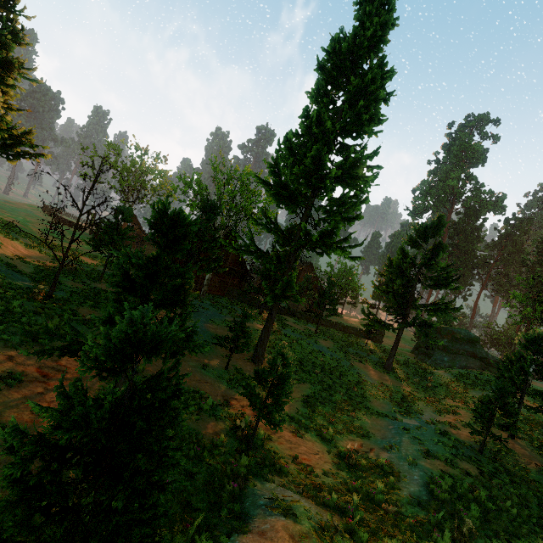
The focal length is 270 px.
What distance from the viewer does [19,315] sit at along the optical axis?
1041cm

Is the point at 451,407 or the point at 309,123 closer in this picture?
the point at 309,123

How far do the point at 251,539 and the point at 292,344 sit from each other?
60.1 feet

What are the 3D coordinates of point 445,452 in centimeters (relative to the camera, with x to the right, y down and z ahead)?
(779, 809, 1213)

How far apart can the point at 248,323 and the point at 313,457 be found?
14.4 metres

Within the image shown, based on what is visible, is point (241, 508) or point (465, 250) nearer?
point (241, 508)

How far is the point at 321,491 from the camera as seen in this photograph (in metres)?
8.02

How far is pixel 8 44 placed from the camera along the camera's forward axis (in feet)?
39.1

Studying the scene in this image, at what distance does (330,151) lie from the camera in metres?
16.4

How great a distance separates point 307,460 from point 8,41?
21021 mm

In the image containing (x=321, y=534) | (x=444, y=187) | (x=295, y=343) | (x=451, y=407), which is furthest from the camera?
(x=444, y=187)

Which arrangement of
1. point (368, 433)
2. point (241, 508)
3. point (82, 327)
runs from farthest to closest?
point (368, 433)
point (82, 327)
point (241, 508)

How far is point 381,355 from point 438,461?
19.0 metres

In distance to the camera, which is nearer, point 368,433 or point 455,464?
point 455,464

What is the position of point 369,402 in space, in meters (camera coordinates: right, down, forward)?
(6.45, 8.63, 17.88)

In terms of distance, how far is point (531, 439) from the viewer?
15555mm

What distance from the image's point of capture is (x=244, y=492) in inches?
264

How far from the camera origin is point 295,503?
598 cm

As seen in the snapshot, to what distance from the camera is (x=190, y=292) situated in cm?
814

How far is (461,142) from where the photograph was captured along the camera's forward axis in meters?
63.4

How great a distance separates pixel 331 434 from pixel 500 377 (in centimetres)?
1051

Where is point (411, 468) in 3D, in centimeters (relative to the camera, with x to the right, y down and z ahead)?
(553, 781, 1075)

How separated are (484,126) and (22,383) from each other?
298 feet
